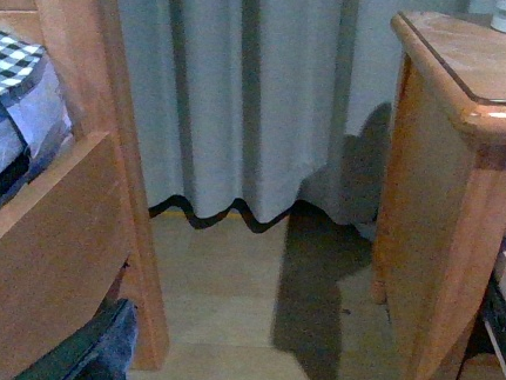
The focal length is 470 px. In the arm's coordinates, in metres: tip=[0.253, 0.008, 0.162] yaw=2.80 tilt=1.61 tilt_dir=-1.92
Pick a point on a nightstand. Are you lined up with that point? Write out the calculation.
Nightstand: pixel (456, 167)
Where the gripper would land if lowered vertically: below the picture
Offset right in the picture ≈ 0.132 m
Offset up in the picture ≈ 0.265 m
Picture right, in the arm's axes = (cos(yaw), sin(yaw)) = (cos(2.80), sin(2.80)) = (-0.942, 0.335)
Picture up, in the arm's axes = (-sin(yaw), cos(yaw)) = (-0.335, -0.942)
Move = offset right × picture right + offset up × picture up = 0.132 × (-0.942, 0.335) + 0.265 × (-0.335, -0.942) = (-0.213, -0.205) m
New position = tip + move = (0.253, 0.008) + (-0.213, -0.205) = (0.040, -0.197) m
Length of the move = √((-0.213)² + (-0.205)²) = 0.296 m
Lined up (within 0.02 m)? 0.296 ≥ 0.02, so no
